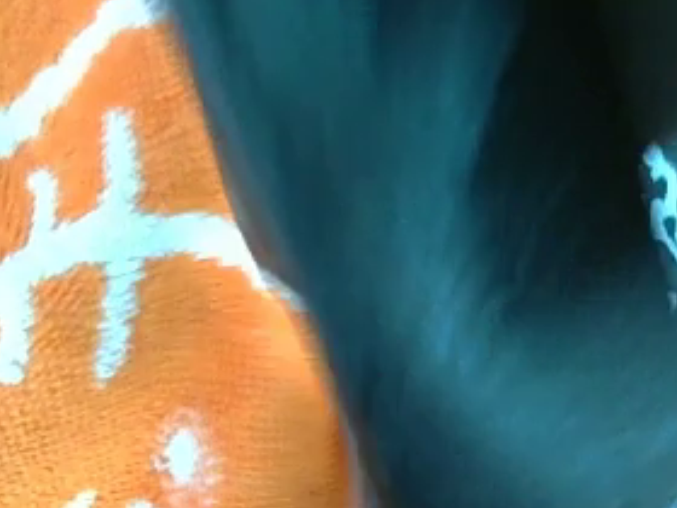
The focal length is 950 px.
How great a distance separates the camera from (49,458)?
15.0cm

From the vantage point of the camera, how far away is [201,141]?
0.519ft

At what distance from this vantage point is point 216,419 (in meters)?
0.161

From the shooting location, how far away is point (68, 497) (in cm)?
15.1

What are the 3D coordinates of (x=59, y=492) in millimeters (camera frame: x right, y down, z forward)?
(-43, 37, 150)

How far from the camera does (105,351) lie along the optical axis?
0.155 meters

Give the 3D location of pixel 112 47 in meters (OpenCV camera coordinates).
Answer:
(-0.033, -0.030, 0.154)

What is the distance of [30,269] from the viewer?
0.151 meters

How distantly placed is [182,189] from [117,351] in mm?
28

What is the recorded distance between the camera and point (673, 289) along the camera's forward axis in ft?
0.641

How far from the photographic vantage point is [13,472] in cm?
14.8

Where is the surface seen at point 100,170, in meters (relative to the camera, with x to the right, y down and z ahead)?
(-0.035, -0.012, 0.154)

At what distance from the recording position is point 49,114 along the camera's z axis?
0.498ft

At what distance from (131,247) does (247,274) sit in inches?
0.74
